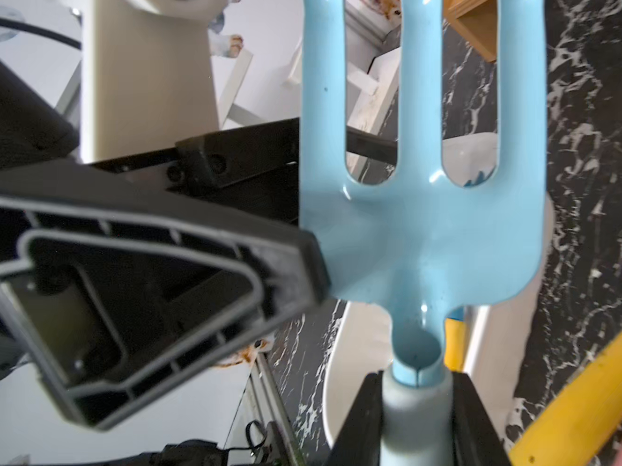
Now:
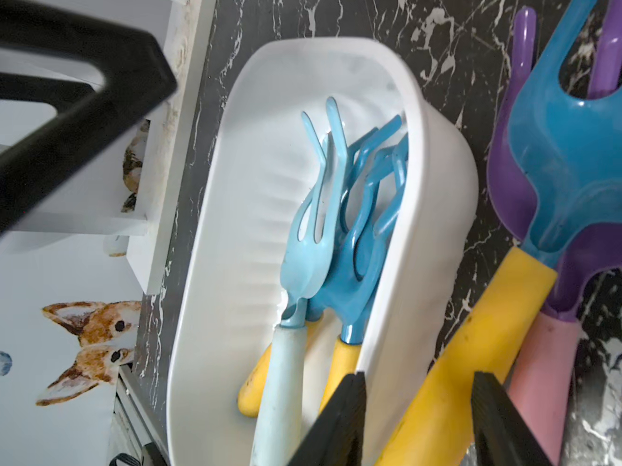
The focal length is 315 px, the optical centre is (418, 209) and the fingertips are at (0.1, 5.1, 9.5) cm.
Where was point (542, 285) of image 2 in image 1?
out of view
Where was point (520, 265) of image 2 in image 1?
out of view
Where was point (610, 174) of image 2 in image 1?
out of view
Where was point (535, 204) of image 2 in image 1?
out of view
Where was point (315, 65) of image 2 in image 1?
[472, 151]
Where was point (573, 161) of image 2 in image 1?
out of view
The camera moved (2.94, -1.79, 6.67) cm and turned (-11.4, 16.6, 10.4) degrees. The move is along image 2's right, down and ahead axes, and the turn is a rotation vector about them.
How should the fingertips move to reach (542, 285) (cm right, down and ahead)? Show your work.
Same point in image 1: out of view, so can't triangulate
Depth by eye ≈ 10.9 cm
Right of the camera = (x − centre x) × depth / focal length = (542 − 418) × 10.9 / 315 = 4.3 cm
Down from the camera = (y − centre y) × depth / focal length = (285 − 209) × 10.9 / 315 = 2.6 cm
From the fingertips = (right, down, depth) − fingertips = (4.3, 2.6, 10.9) − (0.1, 5.1, 9.5) = (4.2, -2.5, 1.4) cm
Between the fingers? no
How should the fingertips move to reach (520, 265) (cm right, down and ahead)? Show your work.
Same point in image 1: out of view, so can't triangulate
Depth by eye ≈ 11.1 cm
Right of the camera = (x − centre x) × depth / focal length = (520 − 418) × 11.1 / 315 = 3.6 cm
Down from the camera = (y − centre y) × depth / focal length = (265 − 209) × 11.1 / 315 = 2.0 cm
From the fingertips = (right, down, depth) − fingertips = (3.6, 2.0, 11.1) − (0.1, 5.1, 9.5) = (3.5, -3.1, 1.6) cm
Between the fingers? no
